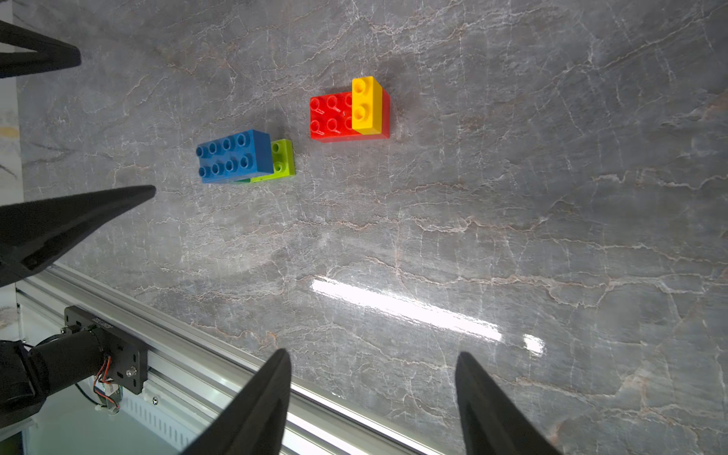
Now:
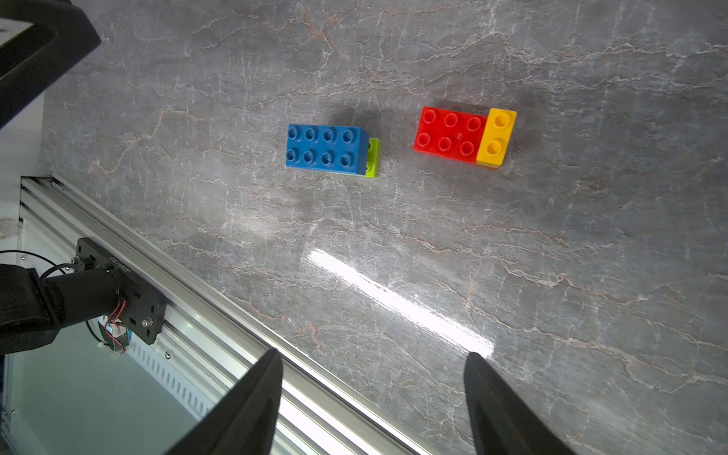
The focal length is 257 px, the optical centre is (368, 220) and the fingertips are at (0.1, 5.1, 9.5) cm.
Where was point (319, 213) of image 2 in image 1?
[256, 223]
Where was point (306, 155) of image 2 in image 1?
[214, 168]
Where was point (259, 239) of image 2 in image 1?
[212, 263]
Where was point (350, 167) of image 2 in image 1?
[250, 167]
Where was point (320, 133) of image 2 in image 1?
[221, 144]
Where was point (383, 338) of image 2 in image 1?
[334, 327]
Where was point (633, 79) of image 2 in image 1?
[478, 21]
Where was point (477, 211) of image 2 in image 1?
[383, 180]
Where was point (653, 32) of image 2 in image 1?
out of view
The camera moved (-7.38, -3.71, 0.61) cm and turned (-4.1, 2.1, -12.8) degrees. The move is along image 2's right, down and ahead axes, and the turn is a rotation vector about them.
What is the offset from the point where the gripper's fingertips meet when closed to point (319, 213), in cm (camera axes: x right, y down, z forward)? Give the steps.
In image 1: (256, 223)
Lens distortion: small
Without the rotation = (256, 223) rotated by (4.1, -2.1, 12.8) degrees = (248, 178)
Parallax in x = 248 − 319 = -71 px
Pixels from centre = 248 − 368 = -120 px
Depth = (focal length × move right − pixels from centre × move ahead) / parallax = (257 × (-7.38) − (-120) × 0.61) / (-71) = (-1896.66 − (-73.2)) / (-71) = -1823.46 / (-71) = 25.7 cm
Right of the camera = (x − centre x) × depth / focal length = (319 − 368) × 25.7 / 257 = -4.9 cm
Down from the camera = (y − centre y) × depth / focal length = (213 − 220) × 25.7 / 257 = -0.7 cm
From the fingertips = (right, down, depth) − fingertips = (-4.9, -0.7, 25.7) − (0.1, 5.1, 9.5) = (-5.0, -5.8, 16.2) cm
Between the fingers? no
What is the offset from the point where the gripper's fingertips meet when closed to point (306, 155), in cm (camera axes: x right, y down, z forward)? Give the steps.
In image 1: (214, 168)
Lens distortion: small
Without the rotation = (214, 168) rotated by (4.1, -2.1, 12.8) degrees = (216, 112)
Parallax in x = 216 − 306 = -90 px
Pixels from centre = 216 − 368 = -152 px
Depth = (focal length × move right − pixels from centre × move ahead) / parallax = (257 × (-7.38) − (-152) × 0.61) / (-90) = (-1896.66 − (-92.72)) / (-90) = -1803.94 / (-90) = 20.0 cm
Right of the camera ≈ -4.9 cm
Down from the camera ≈ -4.8 cm
From the fingertips = (right, down, depth) − fingertips = (-4.9, -4.8, 20.0) − (0.1, 5.1, 9.5) = (-5.0, -9.9, 10.5) cm
Between the fingers? no
